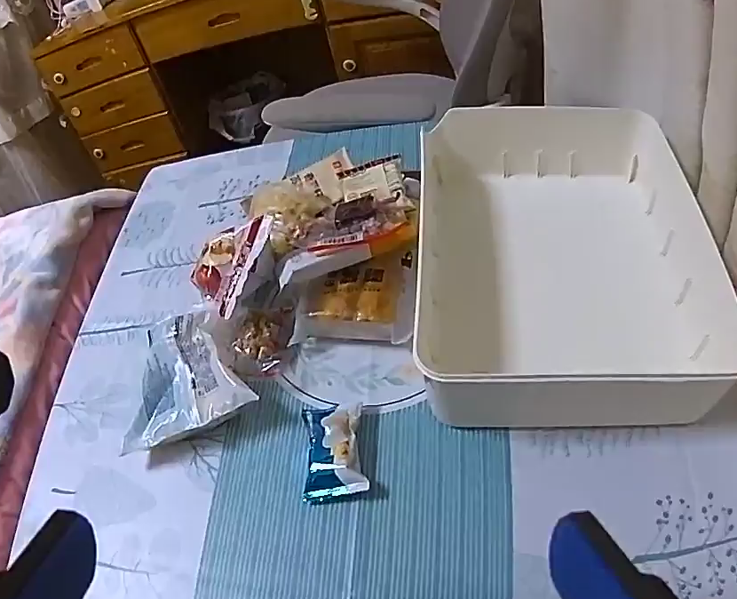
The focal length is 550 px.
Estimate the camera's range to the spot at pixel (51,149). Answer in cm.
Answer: Its depth is about 145.5 centimetres.
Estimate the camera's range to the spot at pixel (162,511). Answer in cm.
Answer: Its depth is about 40.5 centimetres.
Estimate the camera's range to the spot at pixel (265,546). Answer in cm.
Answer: Its depth is about 37.2 centimetres.
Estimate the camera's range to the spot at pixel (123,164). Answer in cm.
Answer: Its depth is about 155.5 centimetres.
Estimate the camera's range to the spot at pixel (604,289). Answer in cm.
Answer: Its depth is about 45.8 centimetres.
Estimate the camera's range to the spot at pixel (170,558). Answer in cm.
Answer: Its depth is about 37.8 centimetres.
